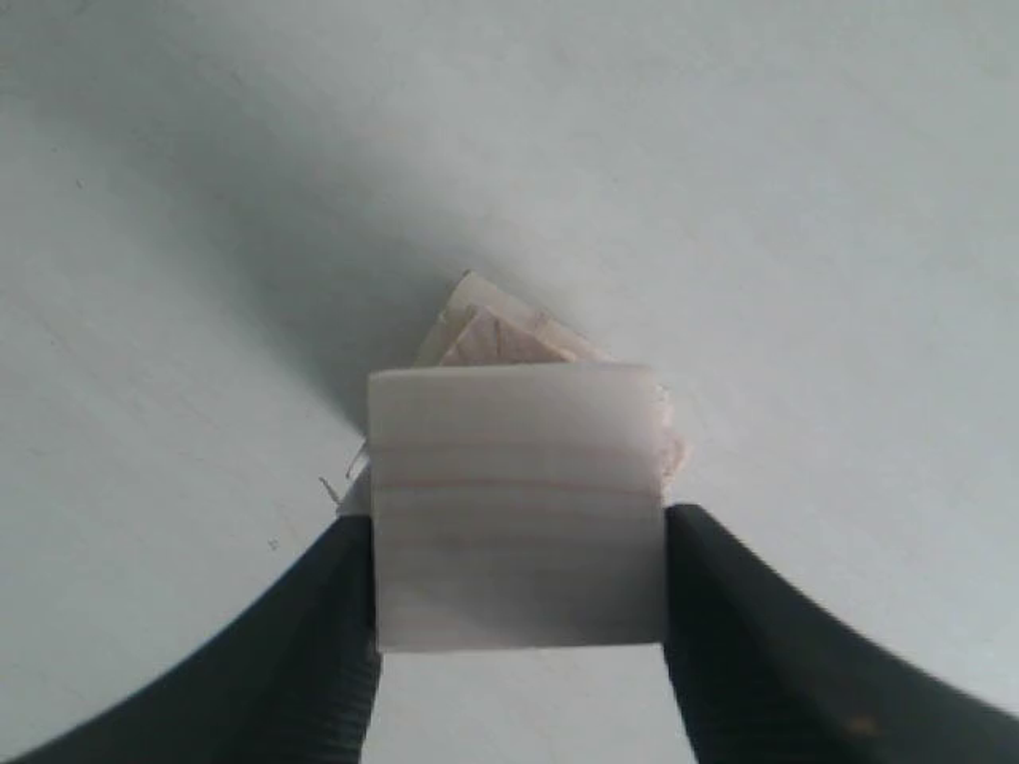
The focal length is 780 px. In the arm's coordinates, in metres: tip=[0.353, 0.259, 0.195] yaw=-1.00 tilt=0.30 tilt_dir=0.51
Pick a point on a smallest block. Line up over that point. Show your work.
Smallest block: at (516, 492)
Spot straight below the gripper: (517, 571)
Gap right in the image ≈ -0.001 m
Gap up in the image ≈ 0.014 m
Image right, in the arm's axes = (cos(yaw), sin(yaw)) = (cos(-1.00), sin(-1.00)) = (0.540, -0.841)
Image up, in the arm's axes = (-sin(yaw), cos(yaw)) = (0.841, 0.540)
Move = gap right × image right + gap up × image up = -0.001 × (0.540, -0.841) + 0.014 × (0.841, 0.540) = (0.011, 0.008) m
New position = tip + move = (0.353, 0.259) + (0.011, 0.008) = (0.364, 0.267) m
Distance to move = √(0.011² + 0.008²) = 0.014 m
Lined up already (within 0.02 m)? 0.014 < 0.02, so yes
